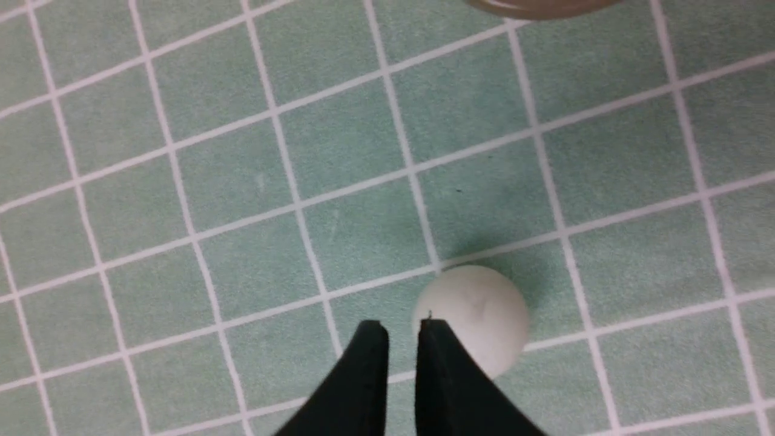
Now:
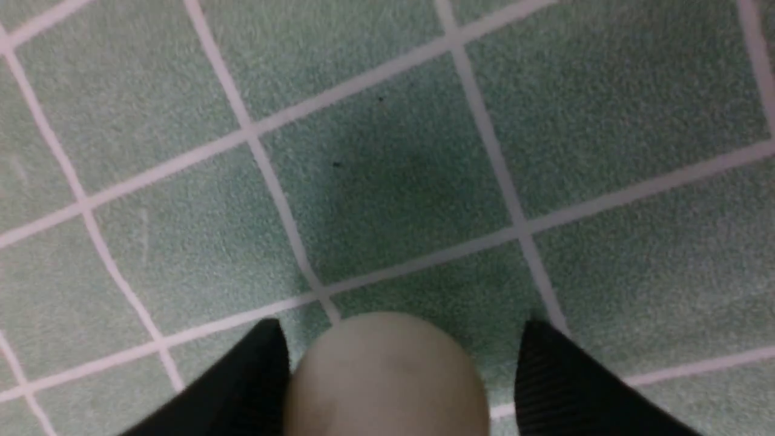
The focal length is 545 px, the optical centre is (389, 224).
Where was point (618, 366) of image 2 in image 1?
[611, 316]
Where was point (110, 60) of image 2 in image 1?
[333, 124]
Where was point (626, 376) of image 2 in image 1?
[614, 324]
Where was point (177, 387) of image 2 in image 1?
[329, 325]
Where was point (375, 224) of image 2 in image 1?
[476, 226]
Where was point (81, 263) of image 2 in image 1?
[286, 240]
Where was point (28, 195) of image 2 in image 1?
[260, 196]
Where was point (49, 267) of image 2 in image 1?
[263, 242]
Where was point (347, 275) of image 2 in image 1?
[456, 256]
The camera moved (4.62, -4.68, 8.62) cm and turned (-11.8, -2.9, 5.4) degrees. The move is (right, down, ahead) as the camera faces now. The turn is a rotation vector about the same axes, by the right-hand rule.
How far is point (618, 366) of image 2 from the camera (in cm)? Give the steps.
In image 1: (611, 316)
Lens distortion: small
Corrected for the turn = (611, 316) rotated by (11.8, 2.9, -5.4) degrees = (644, 181)
Shift in y = 181 - 366 = -185 px
Pixels from centre = 181 - 224 = -43 px
Depth = (focal length * move down - pixels from centre * move ahead) / shift = (545 * (-4.68) - (-43) * 8.62) / (-185) = (-2550.6 - (-370.66)) / (-185) = -2179.94 / (-185) = 11.8 cm
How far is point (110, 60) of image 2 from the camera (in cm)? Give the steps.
In image 1: (333, 124)
Lens distortion: small
Corrected for the turn = (333, 124) rotated by (11.8, 2.9, -5.4) degrees = (343, 7)
Shift in x = 343 - 110 = 233 px
Pixels from centre = 343 - 389 = -46 px
Depth = (focal length * move right - pixels from centre * move ahead) / shift = (545 * 4.62 - (-46) * 8.62) / 233 = (2517.9 - (-396.52)) / 233 = 2914.42 / 233 = 12.5 cm
